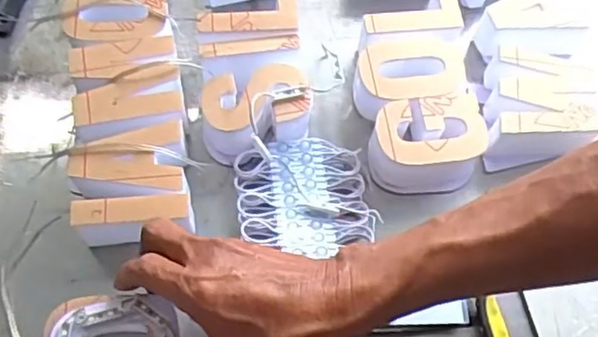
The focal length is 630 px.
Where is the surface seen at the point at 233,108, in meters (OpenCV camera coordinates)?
(-0.051, -0.047, 0.484)

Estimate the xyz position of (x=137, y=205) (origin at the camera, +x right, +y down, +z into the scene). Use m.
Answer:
(-0.114, 0.026, 0.445)

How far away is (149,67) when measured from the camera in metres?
0.489

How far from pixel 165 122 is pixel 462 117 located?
23.0 centimetres

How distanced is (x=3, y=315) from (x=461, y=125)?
36.7 cm

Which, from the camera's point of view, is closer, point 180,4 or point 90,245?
point 90,245

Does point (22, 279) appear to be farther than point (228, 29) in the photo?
No

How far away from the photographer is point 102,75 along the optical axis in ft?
1.594

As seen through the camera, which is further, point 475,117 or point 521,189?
point 475,117

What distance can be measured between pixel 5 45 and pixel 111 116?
0.505 ft

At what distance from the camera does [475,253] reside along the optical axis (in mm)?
342

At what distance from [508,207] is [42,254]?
0.336 meters

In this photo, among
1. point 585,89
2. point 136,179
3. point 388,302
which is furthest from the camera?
point 585,89

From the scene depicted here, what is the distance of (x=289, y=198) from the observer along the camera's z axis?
19.17 inches

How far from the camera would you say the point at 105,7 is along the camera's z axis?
1.675ft

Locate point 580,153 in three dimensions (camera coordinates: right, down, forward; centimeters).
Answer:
(15.7, -0.8, 34.9)

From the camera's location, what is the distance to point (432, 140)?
48.1 centimetres

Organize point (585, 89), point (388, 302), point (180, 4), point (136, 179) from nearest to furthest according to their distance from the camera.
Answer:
point (388, 302), point (136, 179), point (585, 89), point (180, 4)

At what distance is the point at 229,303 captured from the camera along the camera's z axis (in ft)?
1.145

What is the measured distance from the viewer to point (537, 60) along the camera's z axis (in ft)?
1.693

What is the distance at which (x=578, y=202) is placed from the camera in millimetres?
335

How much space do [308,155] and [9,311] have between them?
248 mm

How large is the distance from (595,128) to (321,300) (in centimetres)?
28.1
